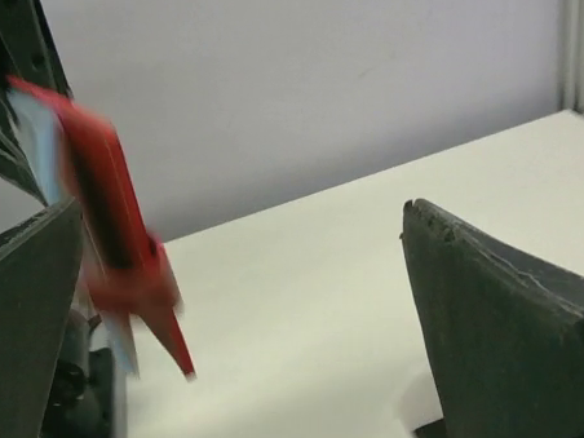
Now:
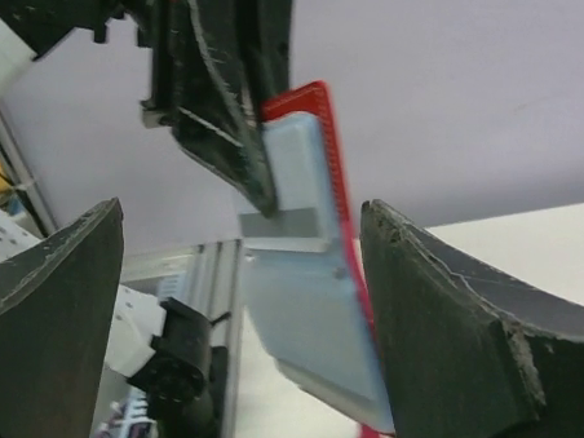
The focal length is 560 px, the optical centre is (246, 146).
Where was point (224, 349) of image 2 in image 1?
[107, 350]
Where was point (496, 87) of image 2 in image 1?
[339, 53]
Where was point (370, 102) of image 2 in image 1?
[224, 80]
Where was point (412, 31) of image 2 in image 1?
[255, 6]
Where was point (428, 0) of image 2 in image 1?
out of view
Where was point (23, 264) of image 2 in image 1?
on the gripper
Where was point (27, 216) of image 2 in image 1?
out of view
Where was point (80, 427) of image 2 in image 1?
on the gripper
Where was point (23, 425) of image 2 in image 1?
on the gripper
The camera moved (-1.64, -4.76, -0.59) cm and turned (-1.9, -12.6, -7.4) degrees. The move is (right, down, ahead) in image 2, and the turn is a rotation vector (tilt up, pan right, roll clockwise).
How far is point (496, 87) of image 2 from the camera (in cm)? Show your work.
Match in image 1: (339, 53)
Lens distortion: small
Corrected for the turn = (339, 53) rotated by (1.9, 12.6, 7.4) degrees = (487, 49)
Parallax in y = 49 - 87 = -38 px
Pixels from centre = 49 - 146 = -97 px
Depth = (focal length * move down - pixels from centre * move ahead) / parallax = (560 * (-4.76) - (-97) * (-0.59)) / (-38) = (-2665.6 - 57.23) / (-38) = -2722.83 / (-38) = 71.7 cm
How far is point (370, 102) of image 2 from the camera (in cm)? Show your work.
Match in image 1: (224, 80)
Lens distortion: small
Corrected for the turn = (224, 80) rotated by (1.9, 12.6, 7.4) degrees = (358, 65)
Parallax in y = 65 - 102 = -37 px
Pixels from centre = 65 - 146 = -81 px
Depth = (focal length * move down - pixels from centre * move ahead) / parallax = (560 * (-4.76) - (-81) * (-0.59)) / (-37) = (-2665.6 - 47.79) / (-37) = -2713.39 / (-37) = 73.3 cm
